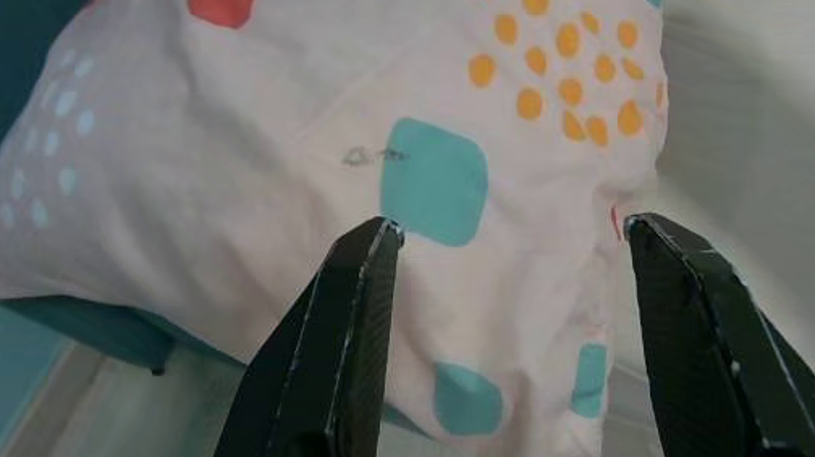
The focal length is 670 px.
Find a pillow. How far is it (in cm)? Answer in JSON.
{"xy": [432, 88], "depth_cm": 29.8}
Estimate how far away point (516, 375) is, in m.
0.275
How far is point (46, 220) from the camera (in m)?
0.338
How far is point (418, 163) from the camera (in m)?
0.288
